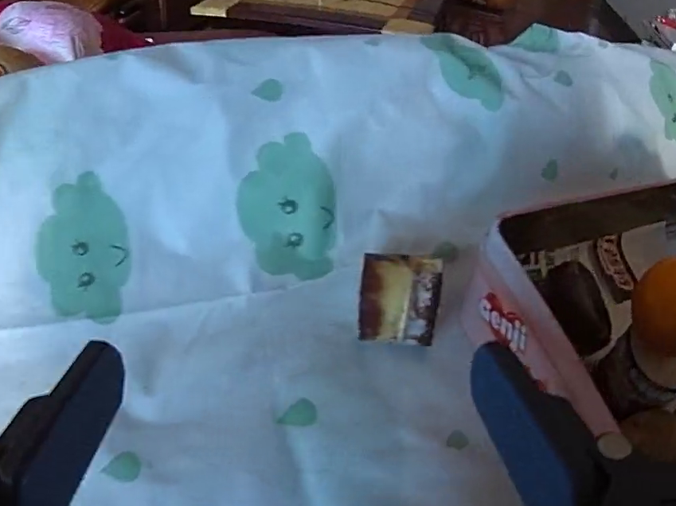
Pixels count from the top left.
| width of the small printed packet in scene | 2.8cm |
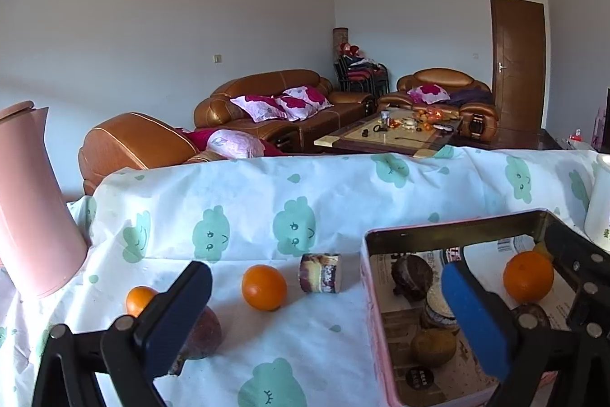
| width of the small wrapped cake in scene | 3.3cm |
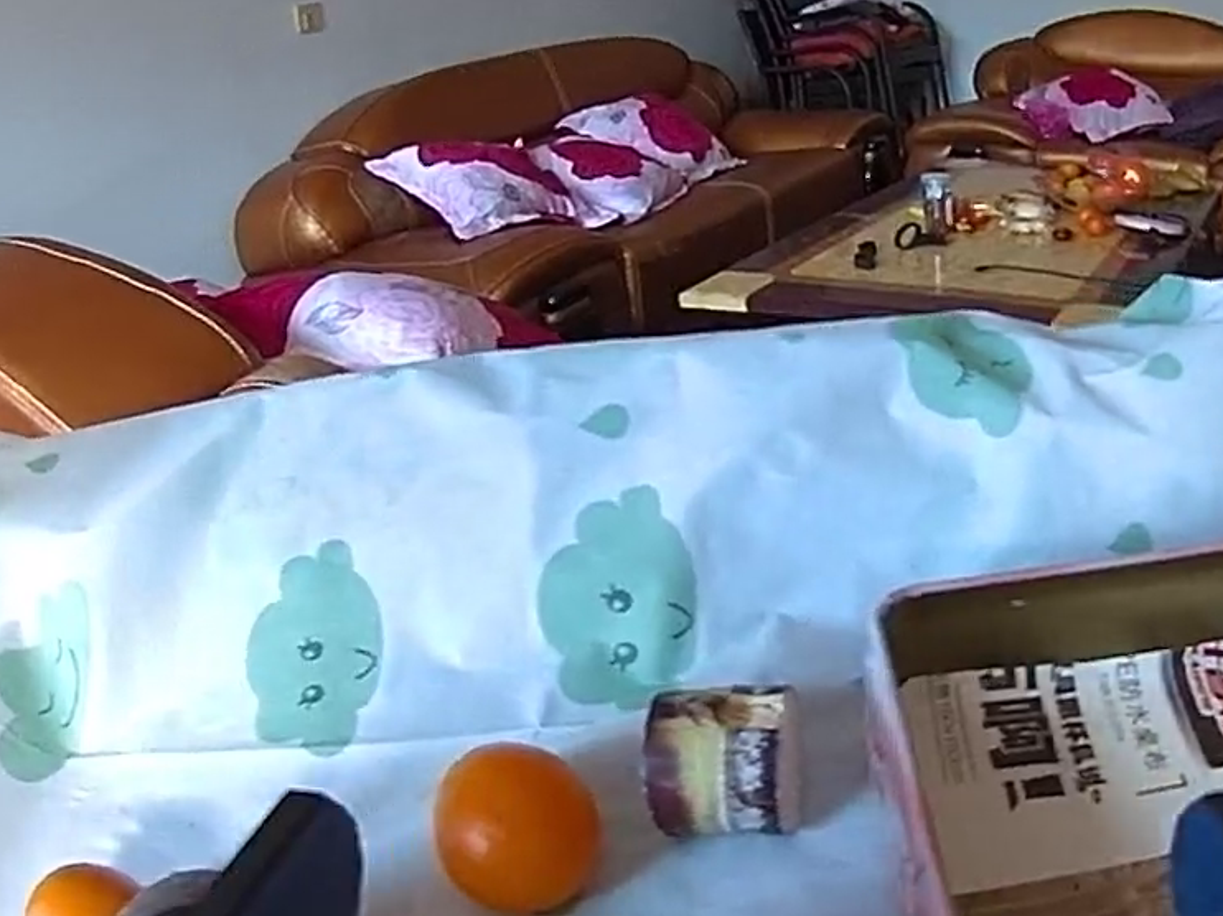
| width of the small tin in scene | 3.3cm |
